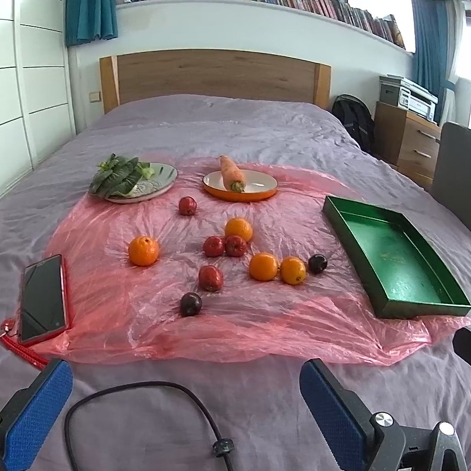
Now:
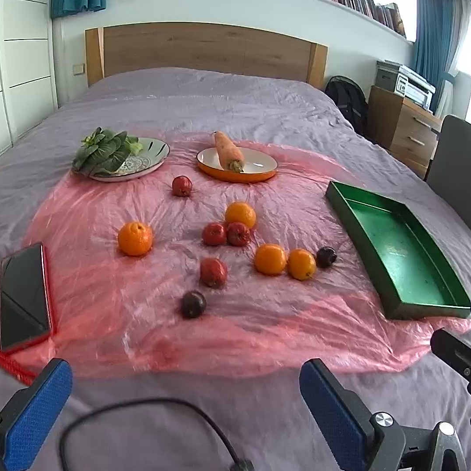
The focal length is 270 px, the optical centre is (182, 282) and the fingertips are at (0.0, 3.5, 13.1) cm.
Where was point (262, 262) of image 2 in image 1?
[255, 269]
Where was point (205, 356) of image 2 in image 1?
[198, 345]
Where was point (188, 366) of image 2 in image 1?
[182, 353]
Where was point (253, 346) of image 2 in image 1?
[239, 336]
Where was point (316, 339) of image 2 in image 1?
[302, 334]
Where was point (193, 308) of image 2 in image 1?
[190, 307]
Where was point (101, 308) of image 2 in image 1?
[111, 307]
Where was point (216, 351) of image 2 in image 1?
[208, 341]
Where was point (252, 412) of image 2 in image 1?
[239, 396]
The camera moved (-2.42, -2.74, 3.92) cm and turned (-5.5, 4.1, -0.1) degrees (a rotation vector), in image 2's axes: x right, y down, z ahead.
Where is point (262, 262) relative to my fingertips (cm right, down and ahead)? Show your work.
Match in image 1: (255, 269)
Lens distortion: small
Without the rotation = (255, 269) rotated by (5.5, -4.1, 0.1) degrees = (235, 243)
Parallax in x = 235 - 262 = -27 px
Pixels from centre = 235 - 182 = 53 px
Depth = (focal length * move right - pixels from centre * move ahead) / parallax = (270 * (-2.42) - 53 * 3.92) / (-27) = (-653.4 - 207.76) / (-27) = -861.16 / (-27) = 31.9 cm
Right of the camera ~ 9.6 cm
Down from the camera ~ -2.4 cm
From the fingertips = (right, down, depth) - fingertips = (9.6, -2.4, 31.9) - (0.0, 3.5, 13.1) = (9.6, -5.9, 18.8) cm
Would closing now pinch that exact spot? no
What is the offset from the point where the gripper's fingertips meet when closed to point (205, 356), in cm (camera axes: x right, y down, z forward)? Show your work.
Match in image 1: (198, 345)
Lens distortion: small
Without the rotation = (198, 345) rotated by (5.5, -4.1, 0.1) degrees = (178, 318)
Parallax in y = 318 - 356 = -38 px
Pixels from centre = 318 - 282 = 36 px
Depth = (focal length * move down - pixels from centre * move ahead) / parallax = (270 * (-2.74) - 36 * 3.92) / (-38) = (-739.8 - 141.12) / (-38) = -880.92 / (-38) = 23.2 cm
Right of the camera ~ 2.0 cm
Down from the camera ~ 6.6 cm
From the fingertips = (right, down, depth) - fingertips = (2.0, 6.6, 23.2) - (0.0, 3.5, 13.1) = (2.0, 3.1, 10.1) cm
Would closing now pinch that exact spot? no
